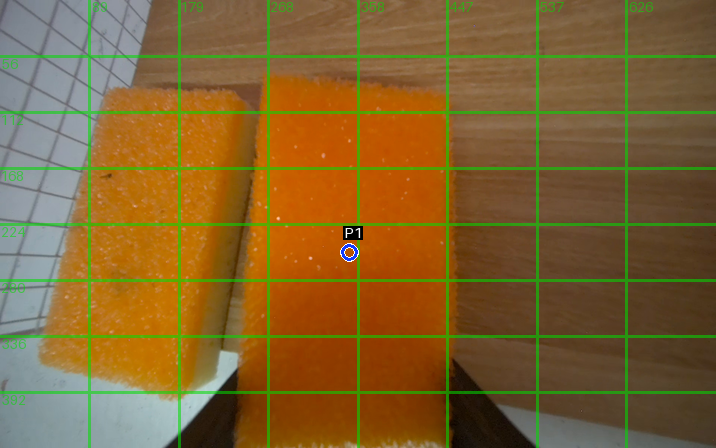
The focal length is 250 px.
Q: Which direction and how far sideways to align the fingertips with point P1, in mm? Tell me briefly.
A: Probably 3 mm right.
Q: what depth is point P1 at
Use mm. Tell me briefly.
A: Estimated at 74 mm.
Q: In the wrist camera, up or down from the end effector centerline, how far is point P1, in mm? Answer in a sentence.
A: It's 47 mm up.
